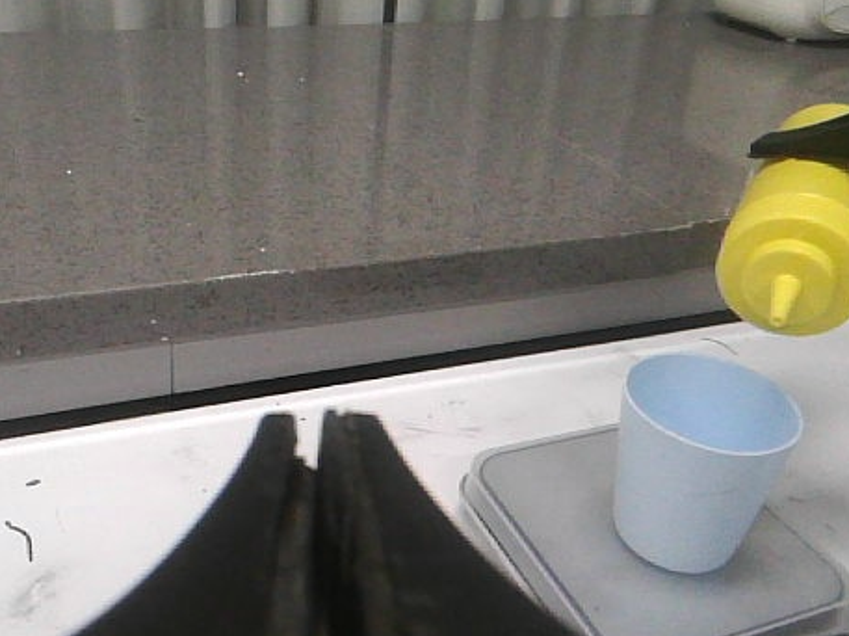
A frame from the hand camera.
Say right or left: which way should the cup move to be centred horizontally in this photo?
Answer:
left
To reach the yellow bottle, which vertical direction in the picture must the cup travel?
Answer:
up
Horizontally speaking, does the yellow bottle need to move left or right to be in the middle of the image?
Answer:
left
